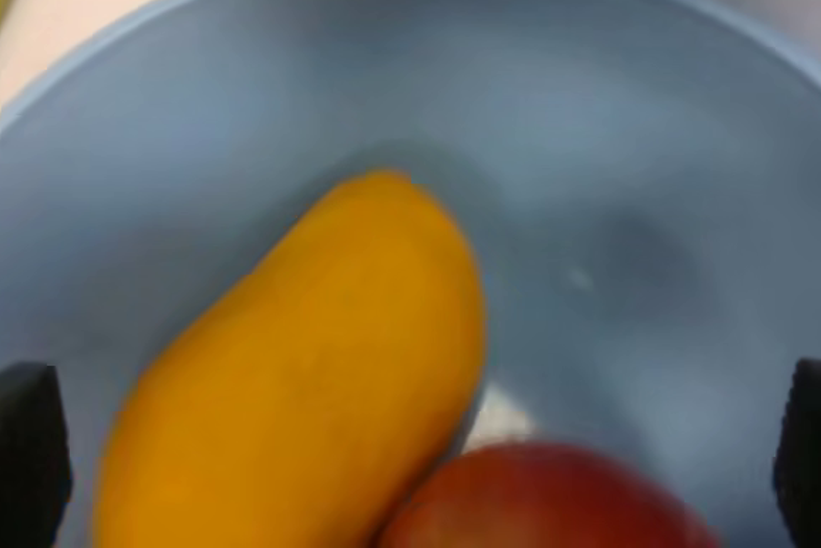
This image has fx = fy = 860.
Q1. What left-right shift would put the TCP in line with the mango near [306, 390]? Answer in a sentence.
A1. The lateral shift required before the jaws line up with the mango near [306, 390] is 2.2 cm to the left.

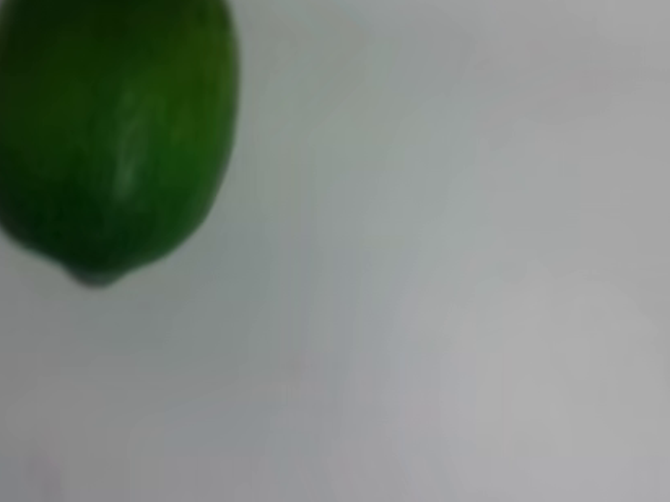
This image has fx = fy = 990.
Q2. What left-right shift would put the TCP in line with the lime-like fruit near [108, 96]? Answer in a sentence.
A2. The lateral shift required before the jaws line up with the lime-like fruit near [108, 96] is 3.3 cm to the left.

